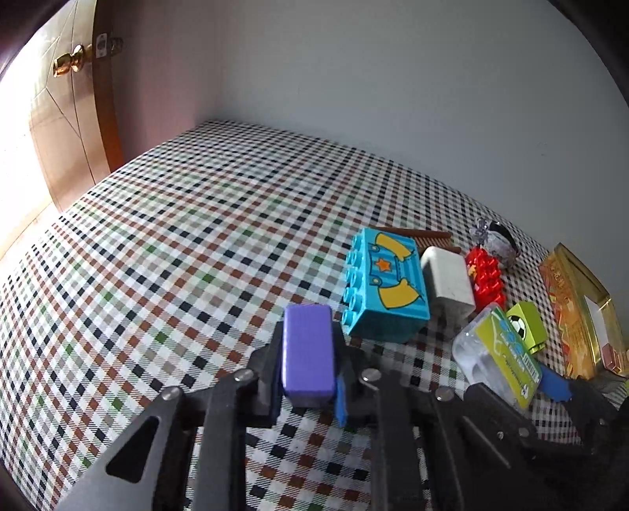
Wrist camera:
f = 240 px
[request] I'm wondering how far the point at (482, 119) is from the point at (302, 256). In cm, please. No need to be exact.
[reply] 31 cm
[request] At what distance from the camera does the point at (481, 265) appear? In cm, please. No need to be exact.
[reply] 16 cm
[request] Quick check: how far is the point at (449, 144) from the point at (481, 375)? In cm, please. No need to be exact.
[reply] 29 cm
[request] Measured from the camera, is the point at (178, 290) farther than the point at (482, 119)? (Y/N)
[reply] N
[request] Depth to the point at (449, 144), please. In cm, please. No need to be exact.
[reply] 26 cm
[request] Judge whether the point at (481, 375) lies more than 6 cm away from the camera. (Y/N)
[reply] Y
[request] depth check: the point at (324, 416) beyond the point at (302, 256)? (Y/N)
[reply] N
